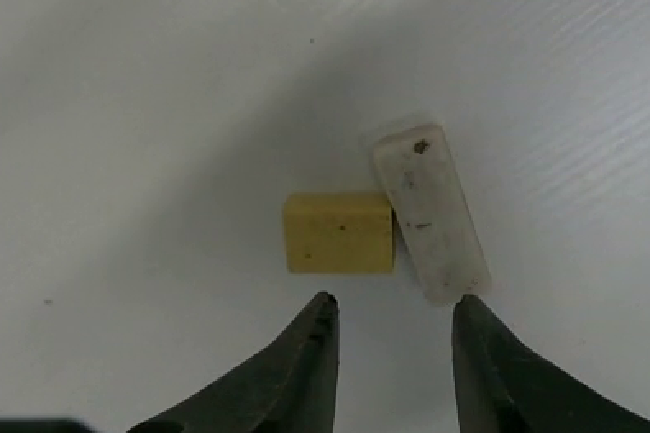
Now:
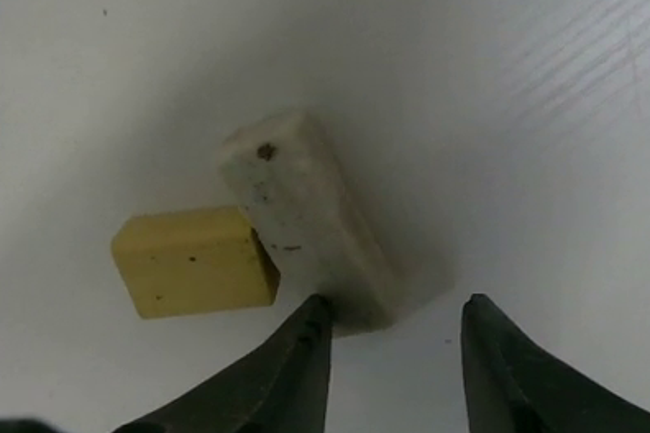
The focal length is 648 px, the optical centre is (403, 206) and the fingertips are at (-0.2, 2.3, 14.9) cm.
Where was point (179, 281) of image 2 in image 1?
[327, 244]
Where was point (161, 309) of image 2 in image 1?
[307, 266]
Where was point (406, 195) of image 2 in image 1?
[505, 197]
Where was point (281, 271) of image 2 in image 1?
[408, 245]
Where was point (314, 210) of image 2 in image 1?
[446, 195]
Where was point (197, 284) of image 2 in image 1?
[340, 249]
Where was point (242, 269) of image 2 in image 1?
[377, 241]
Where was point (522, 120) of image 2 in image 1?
[597, 150]
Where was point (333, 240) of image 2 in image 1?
[456, 220]
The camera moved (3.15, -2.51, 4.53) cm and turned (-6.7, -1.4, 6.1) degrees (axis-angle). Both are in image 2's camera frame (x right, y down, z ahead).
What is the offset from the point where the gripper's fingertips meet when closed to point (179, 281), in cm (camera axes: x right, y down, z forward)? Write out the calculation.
In image 1: (327, 244)
Lens distortion: small
Without the rotation = (327, 244) rotated by (6.7, 1.4, -6.1) degrees = (343, 175)
Disparity in x = 343 − 179 = 164 px
Pixels from centre = 343 − 403 = -60 px
Depth = (focal length × move right − pixels from centre × move ahead) / disparity = (648 × 3.15 − (-60) × 4.53) / 164 = (2041.2 − (-271.8)) / 164 = 2313 / 164 = 14.1 cm
Right of the camera = (x − centre x) × depth / focal length = (179 − 403) × 14.1 / 648 = -4.9 cm
Down from the camera = (y − centre y) × depth / focal length = (281 − 206) × 14.1 / 648 = 1.6 cm
Offset = (right, down, depth) − fingertips = (-4.9, 1.6, 14.1) − (-0.2, 2.3, 14.9) = (-4.7, -0.7, -0.8) cm
Would closing now pinch that exact spot? maybe
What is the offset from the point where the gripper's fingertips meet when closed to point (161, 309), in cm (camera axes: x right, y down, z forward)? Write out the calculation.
In image 1: (307, 266)
Lens distortion: small
Without the rotation = (307, 266) rotated by (6.7, 1.4, -6.1) degrees = (326, 199)
Disparity in x = 326 − 161 = 165 px
Pixels from centre = 326 − 403 = -77 px
Depth = (focal length × move right − pixels from centre × move ahead) / disparity = (648 × 3.15 − (-77) × 4.53) / 165 = (2041.2 − (-348.81)) / 165 = 2390.01 / 165 = 14.5 cm
Right of the camera = (x − centre x) × depth / focal length = (161 − 403) × 14.5 / 648 = -5.4 cm
Down from the camera = (y − centre y) × depth / focal length = (309 − 206) × 14.5 / 648 = 2.3 cm
Offset = (right, down, depth) − fingertips = (-5.4, 2.3, 14.5) − (-0.2, 2.3, 14.9) = (-5.2, 0.0, -0.4) cm
Would closing now pinch that exact spot? no
